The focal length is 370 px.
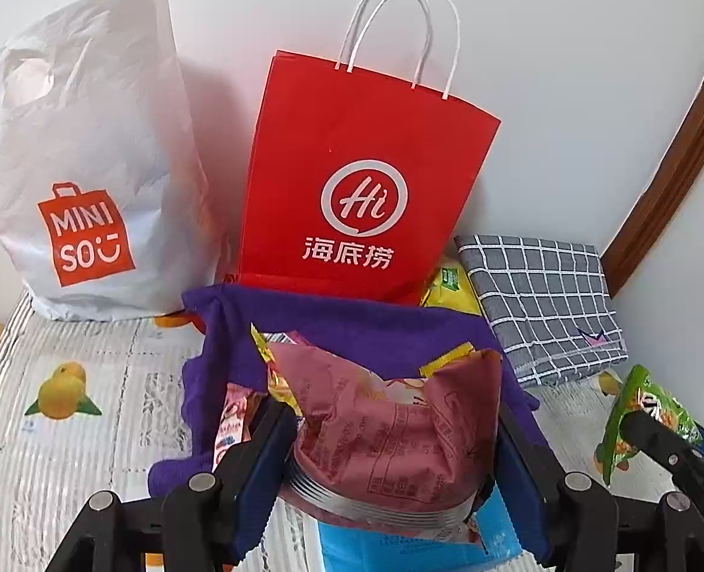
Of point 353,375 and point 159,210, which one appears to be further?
point 159,210

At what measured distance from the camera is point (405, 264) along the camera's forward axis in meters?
0.408

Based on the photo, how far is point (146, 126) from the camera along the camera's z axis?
22.6 centimetres

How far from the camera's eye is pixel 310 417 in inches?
3.68

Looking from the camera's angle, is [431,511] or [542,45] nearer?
[431,511]

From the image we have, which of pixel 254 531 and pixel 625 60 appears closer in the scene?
pixel 254 531

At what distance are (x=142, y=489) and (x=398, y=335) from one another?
1.042 feet

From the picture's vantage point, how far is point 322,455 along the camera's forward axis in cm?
8.7

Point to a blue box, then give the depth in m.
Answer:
[412, 557], 0.184 m

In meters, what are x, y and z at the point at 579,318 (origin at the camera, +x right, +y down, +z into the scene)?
(0.371, 0.047, 0.521)

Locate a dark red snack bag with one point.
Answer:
(395, 426)

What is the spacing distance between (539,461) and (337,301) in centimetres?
34.1

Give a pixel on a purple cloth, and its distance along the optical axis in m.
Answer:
[334,324], 0.408 m

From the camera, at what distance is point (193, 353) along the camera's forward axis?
33.8 cm

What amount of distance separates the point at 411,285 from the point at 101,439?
0.366 metres

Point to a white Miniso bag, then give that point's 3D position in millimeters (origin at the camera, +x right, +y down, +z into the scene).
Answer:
(90,169), at (-205, -94, 223)

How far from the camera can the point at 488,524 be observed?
0.688 ft

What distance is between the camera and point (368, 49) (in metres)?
0.339

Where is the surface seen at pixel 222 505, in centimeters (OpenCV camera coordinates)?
(-2.8, 4.5, 6.4)

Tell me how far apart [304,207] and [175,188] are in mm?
123

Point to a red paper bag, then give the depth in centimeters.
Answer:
(359, 169), 32.4 centimeters

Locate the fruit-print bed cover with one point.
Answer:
(66, 467)

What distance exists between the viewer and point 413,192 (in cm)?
35.0
